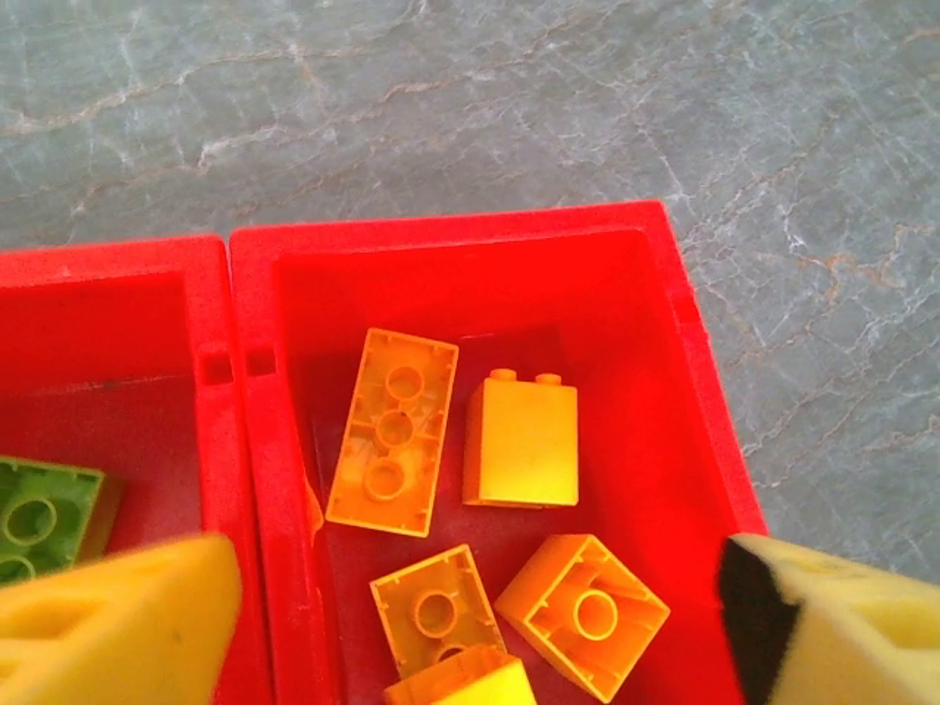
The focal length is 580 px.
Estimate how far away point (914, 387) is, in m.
0.26
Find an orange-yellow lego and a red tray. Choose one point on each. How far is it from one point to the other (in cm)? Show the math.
Orange-yellow lego: at (392, 439), depth ≈ 18.4 cm
Red tray: at (579, 293), depth ≈ 19.2 cm
Offset in the image plane ≈ 7.7 cm
Depth offset = 19.2 - 18.4 = 0.8 cm
Total distance = √(offset in the image plane² + depth offset²) = √(7.7² + 0.8²) = 7.7 cm
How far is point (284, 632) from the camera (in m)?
0.12
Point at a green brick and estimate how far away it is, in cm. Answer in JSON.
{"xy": [56, 507], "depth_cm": 16.3}
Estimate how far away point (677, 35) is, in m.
0.30
